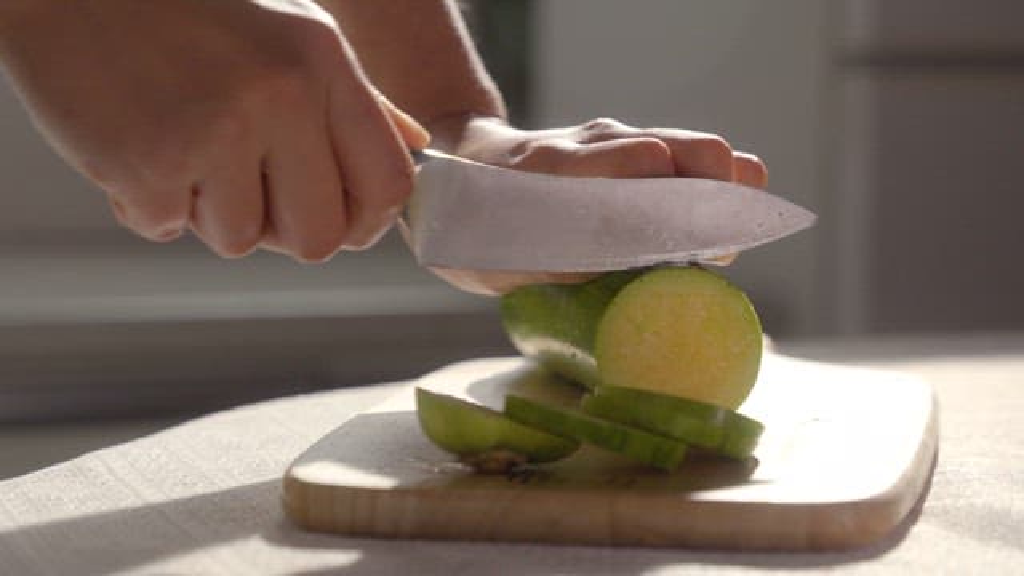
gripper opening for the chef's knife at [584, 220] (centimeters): 4
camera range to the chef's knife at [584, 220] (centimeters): 124
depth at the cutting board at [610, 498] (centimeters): 114
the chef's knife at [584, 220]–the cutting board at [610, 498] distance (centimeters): 15
